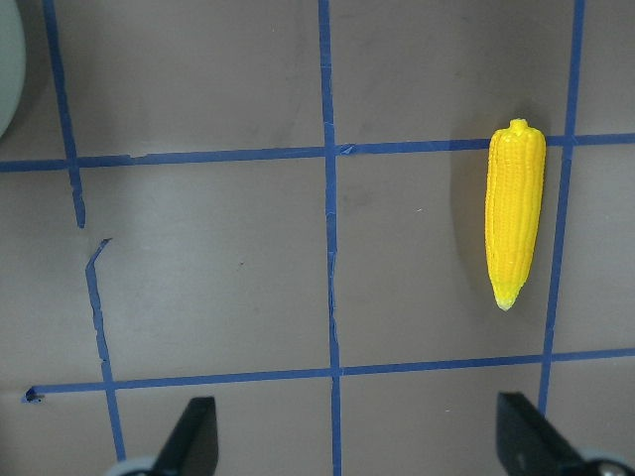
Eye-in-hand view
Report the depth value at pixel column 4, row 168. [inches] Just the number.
17.1
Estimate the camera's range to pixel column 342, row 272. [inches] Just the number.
18.9
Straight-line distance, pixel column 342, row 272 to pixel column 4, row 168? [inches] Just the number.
13.4
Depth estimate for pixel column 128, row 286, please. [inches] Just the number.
18.5
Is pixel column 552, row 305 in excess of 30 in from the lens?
no
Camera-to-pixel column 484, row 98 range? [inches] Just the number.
17.4
